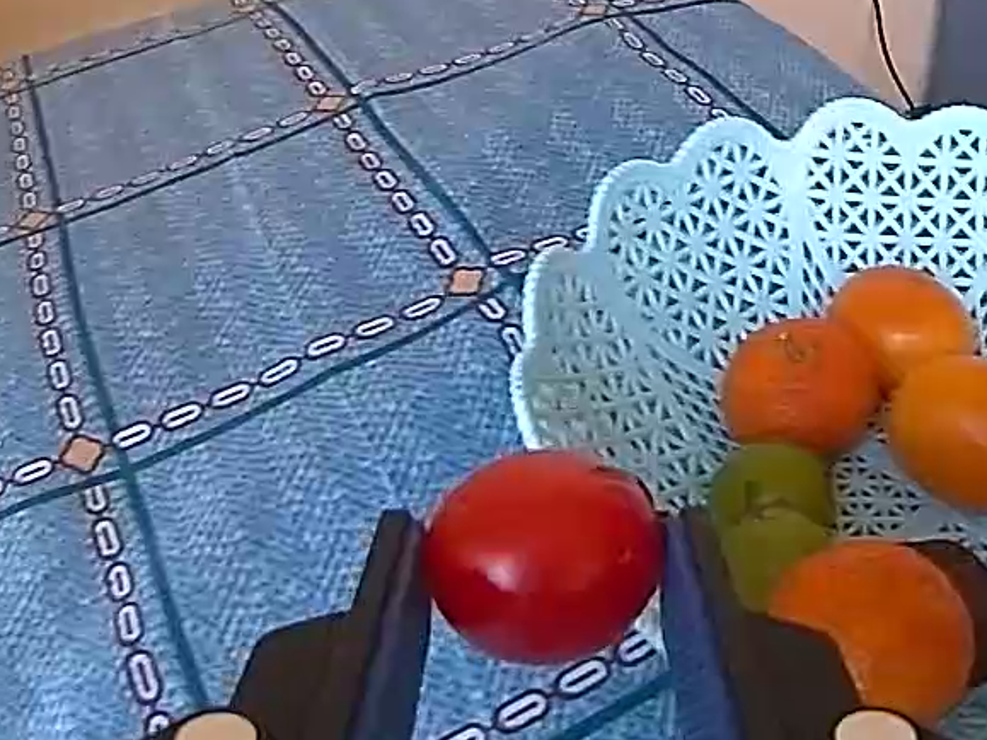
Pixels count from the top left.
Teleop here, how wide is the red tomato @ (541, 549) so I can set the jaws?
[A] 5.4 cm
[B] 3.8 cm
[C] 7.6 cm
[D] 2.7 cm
[D]
